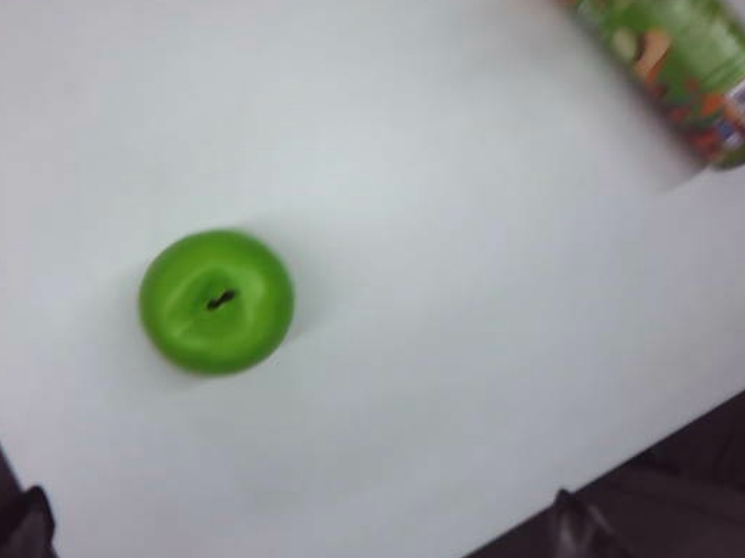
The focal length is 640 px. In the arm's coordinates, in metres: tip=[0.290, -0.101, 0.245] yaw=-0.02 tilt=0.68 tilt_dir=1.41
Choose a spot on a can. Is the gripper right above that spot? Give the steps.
Can: pixel (661, 29)
Going straight down, the gripper lands at: (283, 397)
Gap right in the image ≈ 0.214 m
Gap up in the image ≈ 0.224 m
Image right, in the arm's axes = (cos(yaw), sin(yaw)) = (cos(-0.02), sin(-0.02)) = (1.000, -0.020)
Image up, in the arm's axes = (-sin(yaw), cos(yaw)) = (0.020, 1.000)
Move = gap right × image right + gap up × image up = 0.214 × (1.000, -0.020) + 0.224 × (0.020, 1.000) = (0.218, 0.220) m
New position = tip + move = (0.290, -0.101) + (0.218, 0.220) = (0.508, 0.119) m
Distance to move = √(0.218² + 0.220²) = 0.310 m
Lined up (within 0.02 m)? 0.310 ≥ 0.02, so no
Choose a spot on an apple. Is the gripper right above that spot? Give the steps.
Apple: pixel (216, 303)
Going straight down, the gripper lands at: (283, 397)
Gap right in the image ≈ -0.037 m
Gap up in the image ≈ 0.049 m
Image right, in the arm's axes = (cos(yaw), sin(yaw)) = (cos(-0.02), sin(-0.02)) = (1.000, -0.020)
Image up, in the arm's axes = (-sin(yaw), cos(yaw)) = (0.020, 1.000)
Move = gap right × image right + gap up × image up = -0.037 × (1.000, -0.020) + 0.049 × (0.020, 1.000) = (-0.036, 0.050) m
New position = tip + move = (0.290, -0.101) + (-0.036, 0.050) = (0.254, -0.051) m
Distance to move = √((-0.036)² + 0.050²) = 0.062 m
Lined up (within 0.02 m)? 0.062 ≥ 0.02, so no
